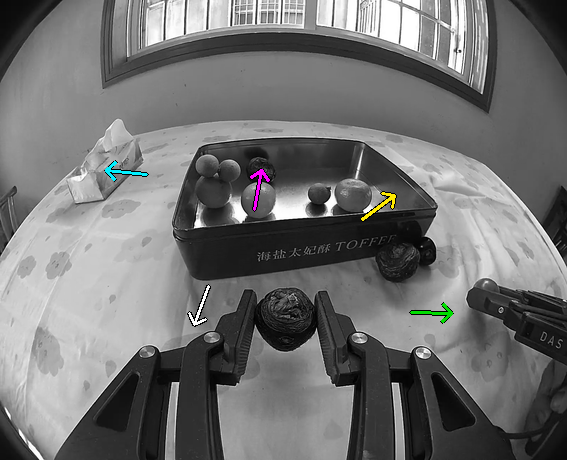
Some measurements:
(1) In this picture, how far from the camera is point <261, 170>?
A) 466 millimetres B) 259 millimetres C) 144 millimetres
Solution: B) 259 millimetres
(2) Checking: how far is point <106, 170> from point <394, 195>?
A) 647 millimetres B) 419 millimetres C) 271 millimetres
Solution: B) 419 millimetres
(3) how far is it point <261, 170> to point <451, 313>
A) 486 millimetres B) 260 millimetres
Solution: B) 260 millimetres
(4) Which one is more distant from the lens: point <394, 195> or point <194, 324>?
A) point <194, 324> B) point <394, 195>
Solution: B) point <394, 195>
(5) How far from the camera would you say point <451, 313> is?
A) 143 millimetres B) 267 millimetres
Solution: A) 143 millimetres
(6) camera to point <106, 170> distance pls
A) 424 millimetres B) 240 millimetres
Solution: B) 240 millimetres
